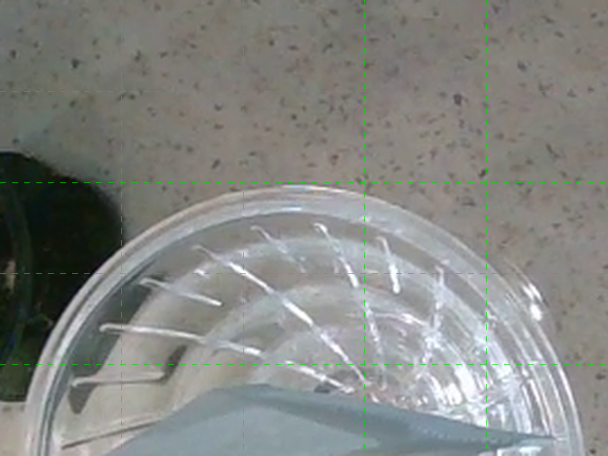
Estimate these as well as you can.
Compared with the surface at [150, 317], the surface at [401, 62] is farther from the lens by 0.16 m.
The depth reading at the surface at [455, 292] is 0.16 m.
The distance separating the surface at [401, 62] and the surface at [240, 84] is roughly 0.06 m.
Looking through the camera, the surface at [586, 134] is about 0.32 m away.
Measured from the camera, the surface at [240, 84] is 0.35 m away.
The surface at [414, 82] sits 0.33 m from the camera.
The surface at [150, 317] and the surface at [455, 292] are 0.06 m apart.
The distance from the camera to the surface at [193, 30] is 0.36 m.
